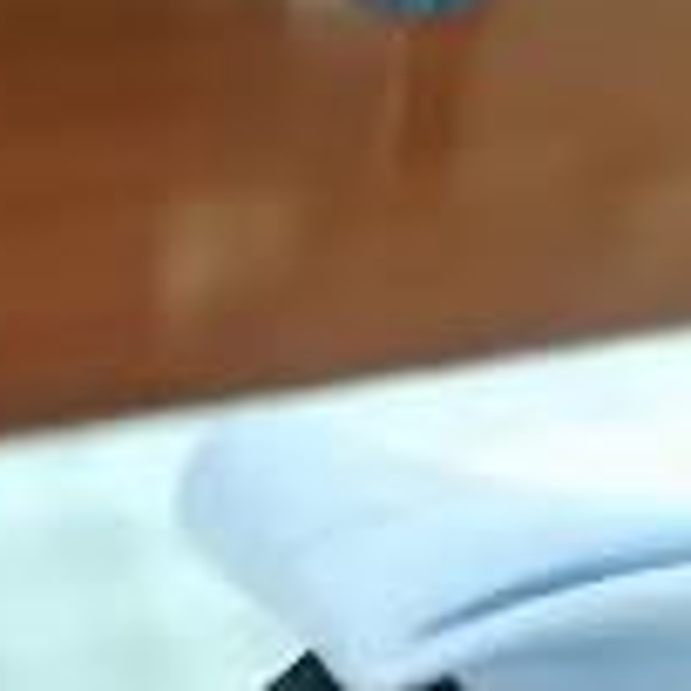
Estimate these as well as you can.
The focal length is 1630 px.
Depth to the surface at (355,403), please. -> 36.5 inches.
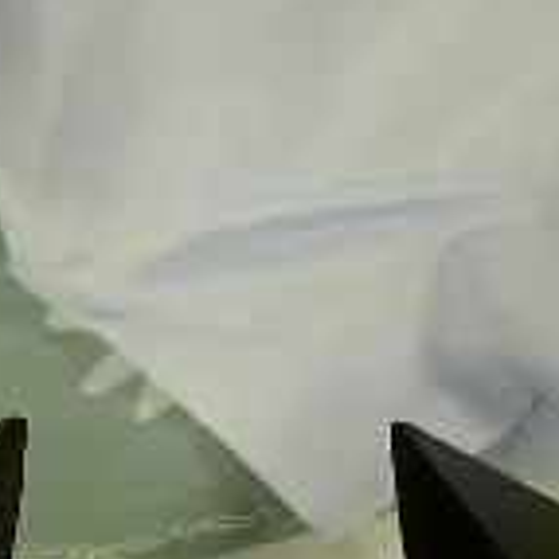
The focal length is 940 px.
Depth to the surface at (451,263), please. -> 12.4 inches.
